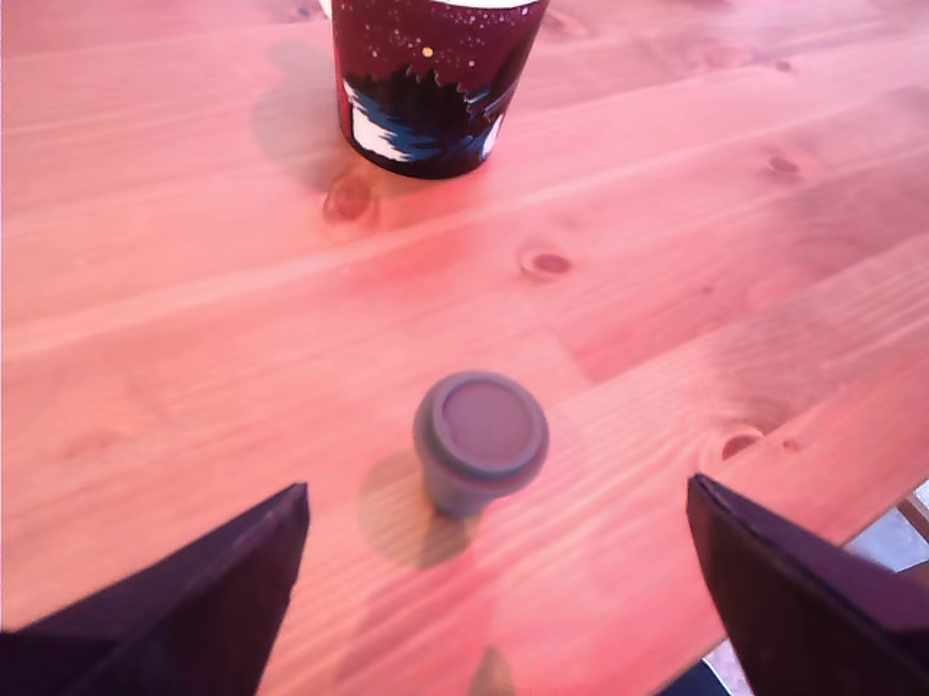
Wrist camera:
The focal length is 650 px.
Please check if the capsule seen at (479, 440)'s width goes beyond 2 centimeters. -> Yes.
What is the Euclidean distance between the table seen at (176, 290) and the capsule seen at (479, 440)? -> Close to 12.4 centimeters.
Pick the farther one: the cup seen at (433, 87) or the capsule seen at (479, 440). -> The cup is deeper.
